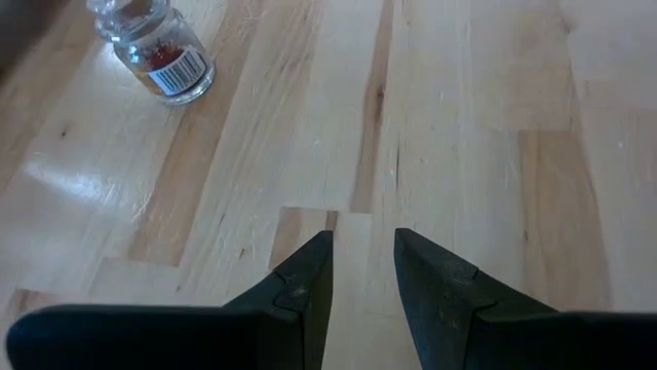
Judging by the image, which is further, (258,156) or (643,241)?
(258,156)

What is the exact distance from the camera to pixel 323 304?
8.1cm

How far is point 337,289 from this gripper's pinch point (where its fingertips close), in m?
0.038

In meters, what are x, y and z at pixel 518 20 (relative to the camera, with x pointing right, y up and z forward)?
(0.104, 0.093, 0.182)

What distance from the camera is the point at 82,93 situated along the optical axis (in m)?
0.222

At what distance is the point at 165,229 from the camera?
16.5 cm

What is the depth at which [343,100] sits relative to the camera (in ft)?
0.591

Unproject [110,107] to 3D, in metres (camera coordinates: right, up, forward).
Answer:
(-0.141, 0.051, 0.210)

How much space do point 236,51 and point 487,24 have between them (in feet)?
0.494

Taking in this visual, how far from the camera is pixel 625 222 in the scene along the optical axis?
0.426 ft

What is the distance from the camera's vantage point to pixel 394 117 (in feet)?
0.556

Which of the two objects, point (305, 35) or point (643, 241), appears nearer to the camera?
point (643, 241)

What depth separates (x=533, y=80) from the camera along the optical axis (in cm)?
16.5

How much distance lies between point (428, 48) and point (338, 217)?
0.110m

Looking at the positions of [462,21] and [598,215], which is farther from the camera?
[462,21]

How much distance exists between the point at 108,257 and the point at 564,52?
0.253 metres

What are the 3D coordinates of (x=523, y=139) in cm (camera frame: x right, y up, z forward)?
(8.9, 2.2, 15.2)

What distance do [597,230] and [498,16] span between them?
5.00 inches

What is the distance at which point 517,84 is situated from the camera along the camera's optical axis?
165 mm

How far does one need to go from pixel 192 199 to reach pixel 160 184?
0.023 meters

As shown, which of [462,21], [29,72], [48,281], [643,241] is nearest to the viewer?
[643,241]

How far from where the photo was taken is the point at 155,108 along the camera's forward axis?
0.203 meters

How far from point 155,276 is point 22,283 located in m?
0.075

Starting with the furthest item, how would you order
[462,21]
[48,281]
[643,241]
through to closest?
[462,21] → [48,281] → [643,241]

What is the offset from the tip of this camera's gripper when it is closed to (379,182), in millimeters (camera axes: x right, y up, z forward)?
(13, 21, 46)

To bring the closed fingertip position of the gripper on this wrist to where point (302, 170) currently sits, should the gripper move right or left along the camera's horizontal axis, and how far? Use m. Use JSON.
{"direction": "left", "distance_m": 0.024}

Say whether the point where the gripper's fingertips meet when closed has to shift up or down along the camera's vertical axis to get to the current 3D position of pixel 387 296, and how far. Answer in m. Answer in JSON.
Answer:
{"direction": "down", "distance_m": 0.025}
